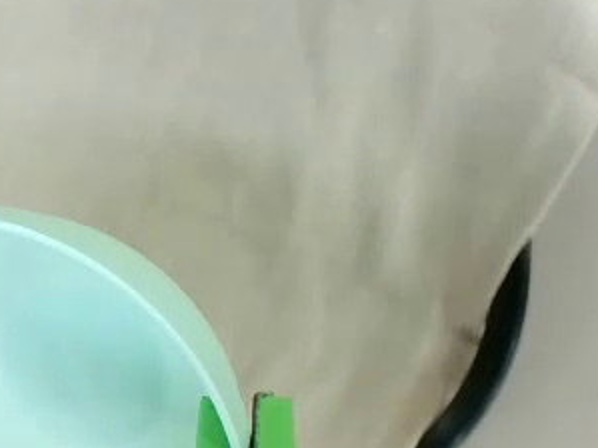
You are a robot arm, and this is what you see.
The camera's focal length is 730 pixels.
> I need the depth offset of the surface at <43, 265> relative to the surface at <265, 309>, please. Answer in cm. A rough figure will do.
Approximately -11 cm.
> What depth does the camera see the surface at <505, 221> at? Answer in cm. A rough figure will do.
Approximately 25 cm.
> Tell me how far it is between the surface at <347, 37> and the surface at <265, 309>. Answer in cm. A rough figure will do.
Approximately 10 cm.
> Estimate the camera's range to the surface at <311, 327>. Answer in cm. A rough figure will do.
Approximately 27 cm.
